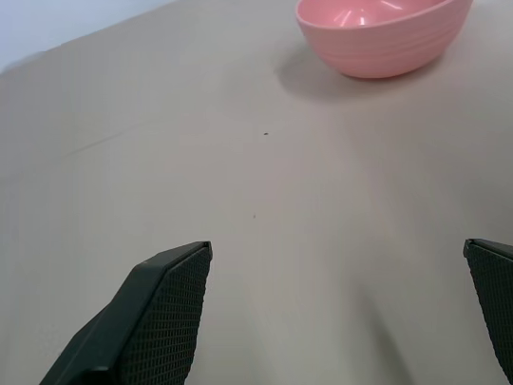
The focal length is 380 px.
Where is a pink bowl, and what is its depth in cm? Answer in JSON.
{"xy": [374, 28], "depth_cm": 23.9}
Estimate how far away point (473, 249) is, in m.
0.10
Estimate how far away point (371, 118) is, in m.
0.27
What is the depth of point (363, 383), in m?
0.15
